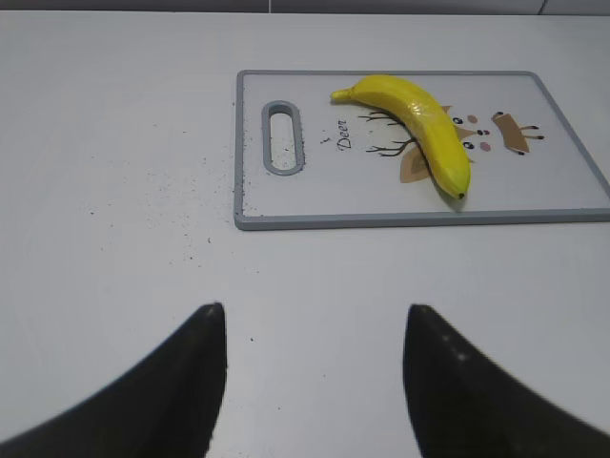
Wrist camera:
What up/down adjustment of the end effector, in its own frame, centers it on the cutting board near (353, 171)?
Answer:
46 mm down
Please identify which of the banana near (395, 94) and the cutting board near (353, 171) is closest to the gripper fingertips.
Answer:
the cutting board
